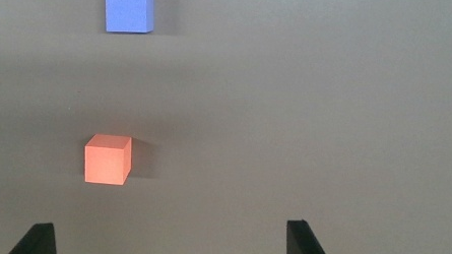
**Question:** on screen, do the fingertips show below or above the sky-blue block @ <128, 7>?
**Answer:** below

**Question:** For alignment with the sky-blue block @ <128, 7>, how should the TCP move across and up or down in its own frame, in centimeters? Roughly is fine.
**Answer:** 8 to the left, 12 up

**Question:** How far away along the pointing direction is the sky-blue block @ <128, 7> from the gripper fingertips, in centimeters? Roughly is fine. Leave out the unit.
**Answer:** 41

